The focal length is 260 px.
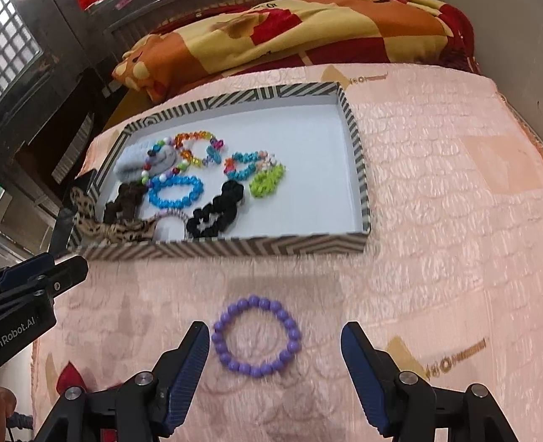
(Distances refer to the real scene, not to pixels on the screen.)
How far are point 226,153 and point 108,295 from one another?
0.212 m

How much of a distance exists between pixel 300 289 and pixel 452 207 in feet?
0.577

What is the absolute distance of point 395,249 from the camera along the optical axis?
20.3 centimetres

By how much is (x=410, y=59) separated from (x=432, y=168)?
263 mm

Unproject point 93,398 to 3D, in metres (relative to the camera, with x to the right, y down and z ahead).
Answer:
(-0.062, 0.057, 0.056)

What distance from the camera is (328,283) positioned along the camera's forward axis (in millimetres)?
199

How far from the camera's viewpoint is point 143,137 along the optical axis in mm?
373

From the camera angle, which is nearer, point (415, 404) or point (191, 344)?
point (415, 404)

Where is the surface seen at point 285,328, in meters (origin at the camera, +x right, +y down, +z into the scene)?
(0.011, 0.082, 0.186)

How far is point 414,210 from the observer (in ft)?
0.719

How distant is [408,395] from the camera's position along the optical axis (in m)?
0.058

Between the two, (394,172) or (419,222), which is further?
(394,172)

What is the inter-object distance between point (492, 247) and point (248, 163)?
0.274 meters

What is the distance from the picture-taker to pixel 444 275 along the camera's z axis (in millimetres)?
182

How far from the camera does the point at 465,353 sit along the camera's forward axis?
0.142 meters

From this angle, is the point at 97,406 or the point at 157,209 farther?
the point at 157,209

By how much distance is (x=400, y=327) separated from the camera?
0.553ft
